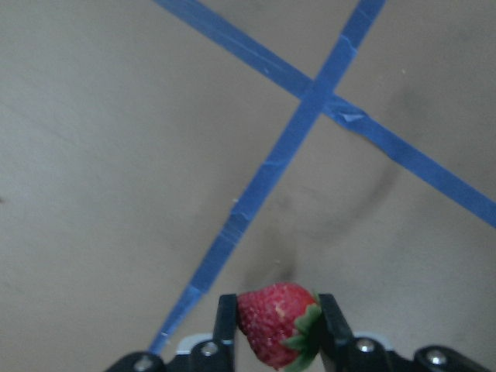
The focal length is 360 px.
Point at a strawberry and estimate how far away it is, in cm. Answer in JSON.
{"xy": [280, 314], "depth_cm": 12.7}
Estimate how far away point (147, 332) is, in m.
0.164
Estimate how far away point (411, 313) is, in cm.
17.4
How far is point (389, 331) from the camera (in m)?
0.174
